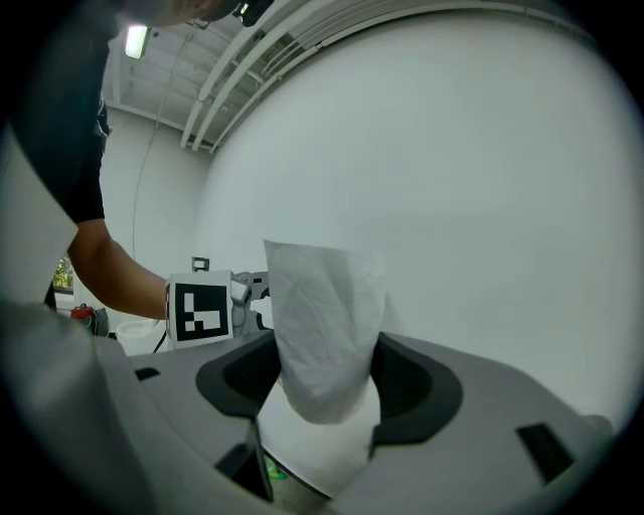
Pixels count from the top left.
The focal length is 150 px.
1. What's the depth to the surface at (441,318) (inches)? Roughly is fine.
8 inches, roughly.
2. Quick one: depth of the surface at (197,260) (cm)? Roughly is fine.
92 centimetres or so.
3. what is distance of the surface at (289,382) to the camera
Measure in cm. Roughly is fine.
It's roughly 9 centimetres from the lens.
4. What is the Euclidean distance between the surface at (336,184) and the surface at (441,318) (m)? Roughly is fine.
Straight line: 0.37 metres.
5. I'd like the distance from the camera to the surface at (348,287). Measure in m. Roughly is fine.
Estimated at 0.08 metres.
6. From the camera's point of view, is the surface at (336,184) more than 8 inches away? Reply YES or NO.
YES
